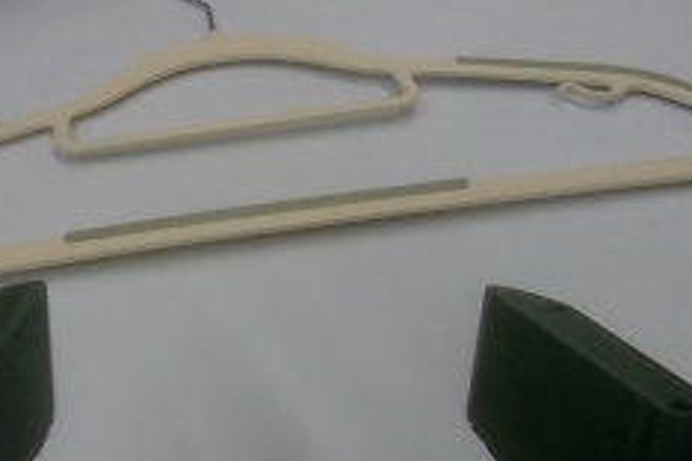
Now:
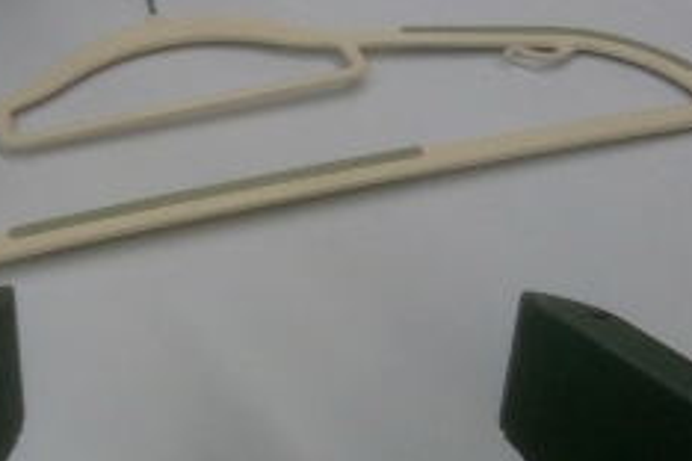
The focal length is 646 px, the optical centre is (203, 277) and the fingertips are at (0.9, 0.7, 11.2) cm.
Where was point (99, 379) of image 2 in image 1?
[136, 382]
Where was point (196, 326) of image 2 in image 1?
[233, 338]
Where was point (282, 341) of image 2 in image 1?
[315, 359]
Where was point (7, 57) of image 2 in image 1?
[69, 64]
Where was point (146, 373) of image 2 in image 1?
[181, 380]
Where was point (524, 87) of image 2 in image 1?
[575, 124]
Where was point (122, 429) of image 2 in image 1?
[153, 430]
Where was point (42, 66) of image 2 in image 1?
[103, 75]
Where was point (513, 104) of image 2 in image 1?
[563, 141]
